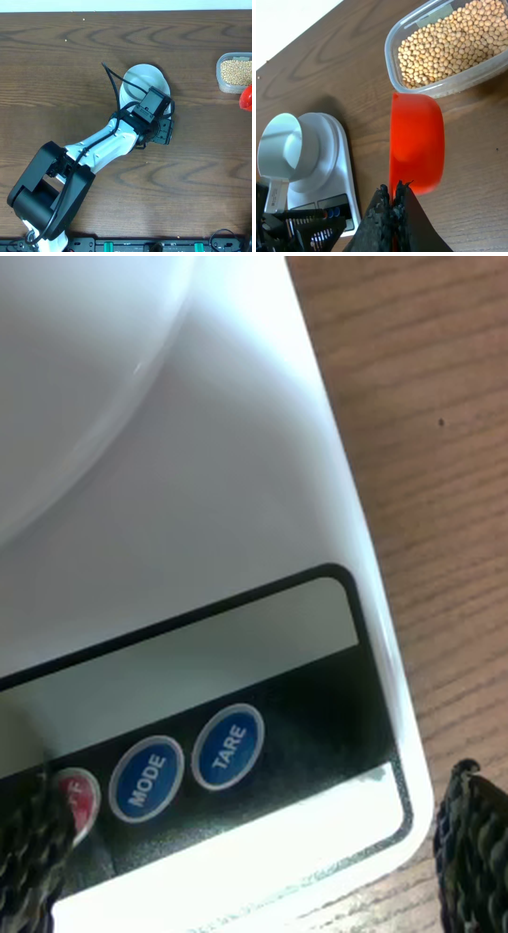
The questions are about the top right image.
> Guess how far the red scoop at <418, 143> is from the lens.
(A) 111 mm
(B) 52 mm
A
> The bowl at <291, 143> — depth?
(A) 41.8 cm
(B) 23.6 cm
A
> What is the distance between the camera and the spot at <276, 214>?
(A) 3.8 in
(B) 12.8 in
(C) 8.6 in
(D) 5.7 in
B
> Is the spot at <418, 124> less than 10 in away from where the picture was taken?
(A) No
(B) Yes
B
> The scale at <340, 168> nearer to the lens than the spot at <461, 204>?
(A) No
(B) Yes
A
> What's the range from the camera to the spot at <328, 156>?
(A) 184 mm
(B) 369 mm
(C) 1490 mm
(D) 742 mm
B
